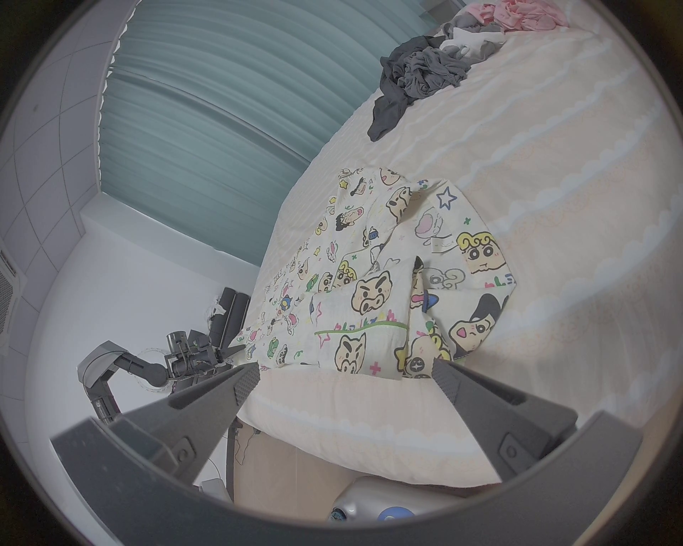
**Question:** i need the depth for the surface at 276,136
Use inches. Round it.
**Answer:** approx. 49 in

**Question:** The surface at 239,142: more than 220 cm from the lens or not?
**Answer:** no

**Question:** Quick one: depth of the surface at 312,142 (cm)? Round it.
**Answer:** approx. 131 cm

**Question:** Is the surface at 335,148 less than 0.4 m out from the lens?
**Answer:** no

